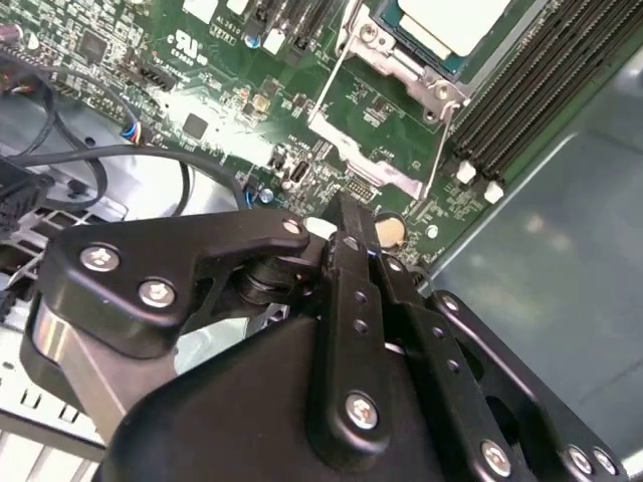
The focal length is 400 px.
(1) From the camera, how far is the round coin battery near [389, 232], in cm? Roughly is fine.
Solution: 24 cm
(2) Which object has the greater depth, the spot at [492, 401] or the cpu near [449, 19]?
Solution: the cpu near [449, 19]
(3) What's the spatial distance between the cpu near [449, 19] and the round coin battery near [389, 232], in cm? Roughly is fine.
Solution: 11 cm
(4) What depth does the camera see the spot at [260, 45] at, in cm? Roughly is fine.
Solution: 19 cm
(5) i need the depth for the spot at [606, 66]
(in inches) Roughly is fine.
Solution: 8 in
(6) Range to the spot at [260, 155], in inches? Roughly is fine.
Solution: 9 in
